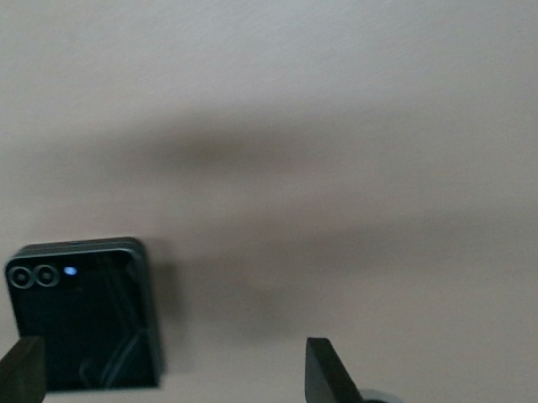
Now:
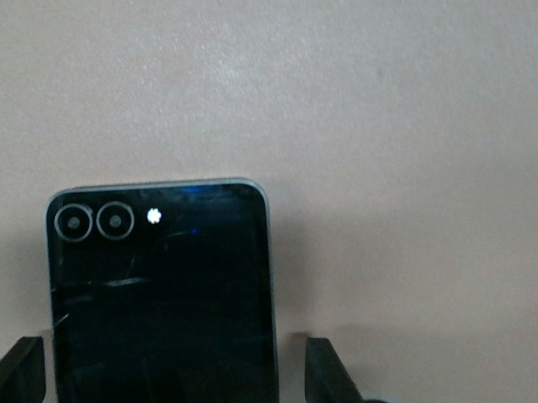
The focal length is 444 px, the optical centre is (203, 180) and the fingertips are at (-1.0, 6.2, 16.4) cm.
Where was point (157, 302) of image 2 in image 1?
[78, 321]
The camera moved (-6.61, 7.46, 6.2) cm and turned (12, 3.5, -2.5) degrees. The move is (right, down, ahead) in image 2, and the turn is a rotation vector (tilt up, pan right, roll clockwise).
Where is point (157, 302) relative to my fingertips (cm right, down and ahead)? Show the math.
Match in image 1: (78, 321)
Lens distortion: small
With the camera's turn undone = (78, 321) rotated by (-12, -3.5, 2.5) degrees = (25, 430)
Disparity in x = 25 - 157 = -132 px
Pixels from centre = 25 - 203 = -178 px
Depth = (focal length * move right - pixels from centre * move ahead) / disparity = (444 * (-6.61) - (-178) * 6.2) / (-132) = (-2934.84 - (-1103.6)) / (-132) = -1831.24 / (-132) = 13.9 cm
Right of the camera = (x - centre x) * depth / focal length = (157 - 203) * 13.9 / 444 = -1.4 cm
Down from the camera = (y - centre y) * depth / focal length = (302 - 180) * 13.9 / 444 = 3.8 cm
From the fingertips = (right, down, depth) - fingertips = (-1.4, 3.8, 13.9) - (-1.0, 6.2, 16.4) = (-0.4, -2.4, -2.5) cm
Between the fingers? no
